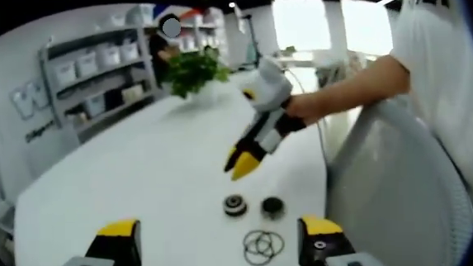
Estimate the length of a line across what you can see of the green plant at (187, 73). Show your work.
Physical span ≈ 28.0 cm
Edges: (167, 82), (218, 61)
Span in pixels = √((218 - 167)² + (82 - 61)²) = 55 px
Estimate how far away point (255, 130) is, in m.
0.306
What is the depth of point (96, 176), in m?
0.508
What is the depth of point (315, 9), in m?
3.219
